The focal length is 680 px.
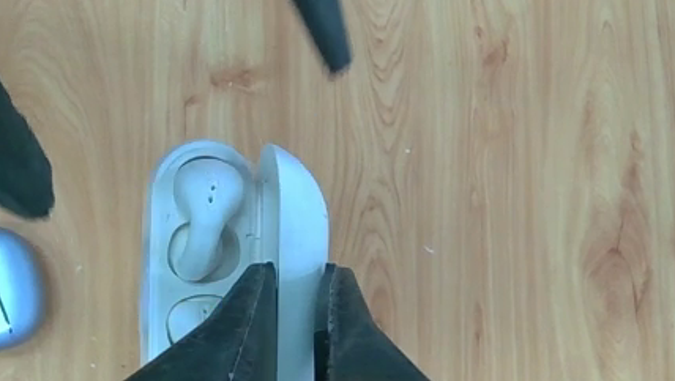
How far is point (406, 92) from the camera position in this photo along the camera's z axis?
0.45 metres

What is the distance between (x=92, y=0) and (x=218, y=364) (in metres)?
0.36

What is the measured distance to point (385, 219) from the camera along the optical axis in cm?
42.7

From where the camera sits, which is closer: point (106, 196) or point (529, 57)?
point (106, 196)

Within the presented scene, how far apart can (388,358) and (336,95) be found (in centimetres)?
35.1

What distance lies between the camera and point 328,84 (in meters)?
0.43

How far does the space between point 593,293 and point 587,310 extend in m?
0.01

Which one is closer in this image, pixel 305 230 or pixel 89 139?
pixel 305 230

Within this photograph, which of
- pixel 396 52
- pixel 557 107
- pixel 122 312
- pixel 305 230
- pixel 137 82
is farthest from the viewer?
pixel 557 107

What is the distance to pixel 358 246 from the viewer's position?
41.9 cm

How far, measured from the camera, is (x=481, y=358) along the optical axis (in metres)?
0.43

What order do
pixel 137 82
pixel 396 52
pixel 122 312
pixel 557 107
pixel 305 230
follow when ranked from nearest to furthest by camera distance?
1. pixel 305 230
2. pixel 122 312
3. pixel 137 82
4. pixel 396 52
5. pixel 557 107

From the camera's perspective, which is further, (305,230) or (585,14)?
(585,14)

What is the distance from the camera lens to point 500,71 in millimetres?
470

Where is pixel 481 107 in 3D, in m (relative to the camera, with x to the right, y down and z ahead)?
(0.097, -0.056, 0.461)

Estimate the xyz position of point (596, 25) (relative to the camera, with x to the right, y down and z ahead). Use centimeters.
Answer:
(18.9, -12.0, 50.0)

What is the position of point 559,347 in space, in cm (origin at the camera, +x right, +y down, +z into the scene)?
(14.6, 10.4, 44.8)

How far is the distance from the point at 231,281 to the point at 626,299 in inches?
15.70

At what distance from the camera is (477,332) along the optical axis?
0.43m

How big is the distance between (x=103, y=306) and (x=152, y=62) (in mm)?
146

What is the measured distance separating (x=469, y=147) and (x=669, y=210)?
0.16m

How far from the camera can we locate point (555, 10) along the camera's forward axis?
1.614ft

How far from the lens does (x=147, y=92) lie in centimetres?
39.7
